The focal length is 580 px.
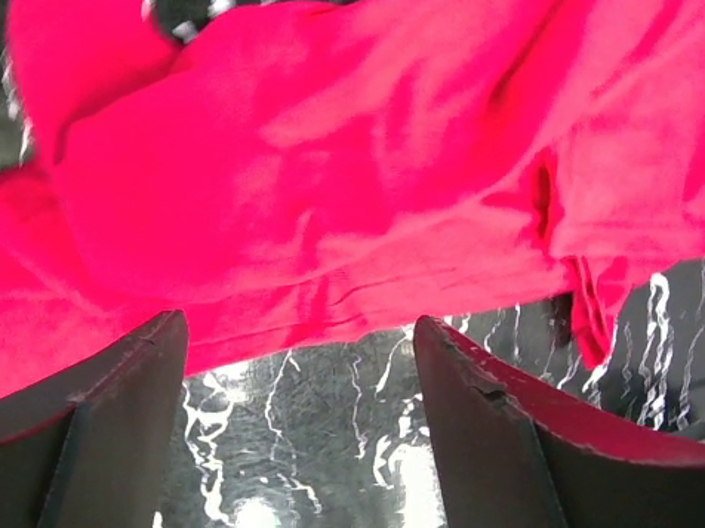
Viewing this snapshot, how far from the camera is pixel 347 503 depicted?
36.3cm

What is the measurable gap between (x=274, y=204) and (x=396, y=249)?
9.3 cm

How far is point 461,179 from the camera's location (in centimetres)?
29.1

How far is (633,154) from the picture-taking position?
37.6 centimetres

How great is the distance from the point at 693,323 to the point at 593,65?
0.858 ft

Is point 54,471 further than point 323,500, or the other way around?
point 323,500

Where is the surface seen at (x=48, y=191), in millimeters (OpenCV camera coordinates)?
(-128, -30, 232)

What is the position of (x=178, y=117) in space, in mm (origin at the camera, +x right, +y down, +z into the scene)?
(-72, -61, 233)

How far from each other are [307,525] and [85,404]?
1.006ft

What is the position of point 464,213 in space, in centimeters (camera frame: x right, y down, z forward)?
(6.4, -2.9, 34.1)

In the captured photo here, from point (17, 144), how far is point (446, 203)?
0.644 ft

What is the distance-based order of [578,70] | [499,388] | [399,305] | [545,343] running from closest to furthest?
[499,388] < [578,70] < [399,305] < [545,343]

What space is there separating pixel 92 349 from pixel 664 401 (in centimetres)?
43.1

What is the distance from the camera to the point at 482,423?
96 millimetres

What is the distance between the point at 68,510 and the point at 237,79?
0.714 feet

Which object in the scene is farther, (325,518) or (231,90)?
(325,518)

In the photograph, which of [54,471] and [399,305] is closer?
[54,471]

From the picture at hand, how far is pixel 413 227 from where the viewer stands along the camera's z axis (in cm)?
28.0

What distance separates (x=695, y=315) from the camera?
0.47 metres

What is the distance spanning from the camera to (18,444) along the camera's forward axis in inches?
2.42

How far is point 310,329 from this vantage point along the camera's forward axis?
12.38 inches

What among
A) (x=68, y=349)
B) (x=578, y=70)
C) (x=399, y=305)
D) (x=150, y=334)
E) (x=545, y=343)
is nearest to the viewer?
(x=150, y=334)

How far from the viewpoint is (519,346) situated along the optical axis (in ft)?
1.29
